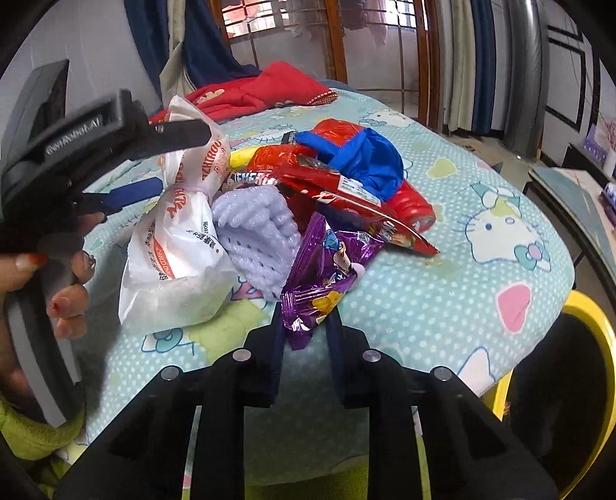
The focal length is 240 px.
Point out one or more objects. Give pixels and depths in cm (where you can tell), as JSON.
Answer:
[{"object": "red wrapper", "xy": [346, 184], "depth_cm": 12.6}, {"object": "lilac foam net", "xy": [258, 230]}, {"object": "purple snack wrapper", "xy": [327, 262], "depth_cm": 11.8}, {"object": "blue glove", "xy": [366, 157], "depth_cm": 14.4}, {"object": "yellow-rimmed bin", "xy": [593, 319]}]

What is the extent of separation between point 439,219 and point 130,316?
21.9 cm

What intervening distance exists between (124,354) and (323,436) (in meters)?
0.14

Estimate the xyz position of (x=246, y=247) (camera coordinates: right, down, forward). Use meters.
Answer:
(-0.032, -0.003, 0.124)

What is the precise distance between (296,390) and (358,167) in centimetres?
13.8

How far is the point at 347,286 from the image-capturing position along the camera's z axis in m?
0.12

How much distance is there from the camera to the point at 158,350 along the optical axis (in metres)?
0.12

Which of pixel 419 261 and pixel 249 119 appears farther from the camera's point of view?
pixel 249 119

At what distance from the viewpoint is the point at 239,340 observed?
121 mm

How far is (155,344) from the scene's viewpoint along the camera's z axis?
0.404 feet

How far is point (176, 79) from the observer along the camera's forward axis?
884 millimetres

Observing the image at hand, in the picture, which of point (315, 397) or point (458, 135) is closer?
point (315, 397)

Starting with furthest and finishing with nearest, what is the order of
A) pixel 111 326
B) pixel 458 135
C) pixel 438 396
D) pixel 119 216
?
pixel 458 135, pixel 119 216, pixel 111 326, pixel 438 396

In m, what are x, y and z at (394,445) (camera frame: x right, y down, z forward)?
(0.022, 0.047, 0.040)

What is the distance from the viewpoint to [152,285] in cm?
9.7

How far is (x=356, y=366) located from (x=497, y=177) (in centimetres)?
26.8

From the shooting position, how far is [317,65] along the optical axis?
4.471 ft

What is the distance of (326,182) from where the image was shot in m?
0.12
